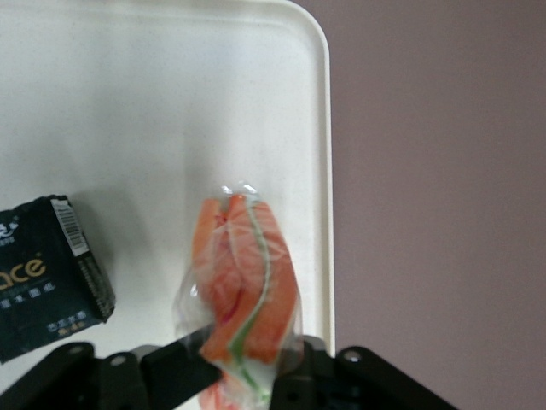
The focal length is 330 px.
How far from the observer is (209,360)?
11.0 centimetres

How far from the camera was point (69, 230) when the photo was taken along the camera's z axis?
166 millimetres

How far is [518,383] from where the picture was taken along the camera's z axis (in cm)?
27.0

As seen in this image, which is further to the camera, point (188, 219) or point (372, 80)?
point (372, 80)

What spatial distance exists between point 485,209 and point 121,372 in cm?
26.4

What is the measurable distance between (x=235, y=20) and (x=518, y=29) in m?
0.219

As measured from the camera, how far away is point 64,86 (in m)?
0.190

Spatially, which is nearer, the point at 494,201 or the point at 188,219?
the point at 188,219

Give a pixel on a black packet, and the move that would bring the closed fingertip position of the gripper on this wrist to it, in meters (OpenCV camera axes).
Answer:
(47,278), offset (-0.099, -0.019, 0.000)

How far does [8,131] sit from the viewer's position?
7.28 inches

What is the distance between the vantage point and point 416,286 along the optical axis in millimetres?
246

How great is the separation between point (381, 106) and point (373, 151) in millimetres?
33

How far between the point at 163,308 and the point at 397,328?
16.8 cm

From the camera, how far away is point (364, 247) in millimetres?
234

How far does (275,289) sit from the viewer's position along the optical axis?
12.2 centimetres

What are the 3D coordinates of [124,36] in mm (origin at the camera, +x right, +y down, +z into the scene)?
(-91, -102, 196)

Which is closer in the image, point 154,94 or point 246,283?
point 246,283

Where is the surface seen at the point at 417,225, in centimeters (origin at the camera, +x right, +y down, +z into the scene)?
(10.4, 1.4, 24.1)
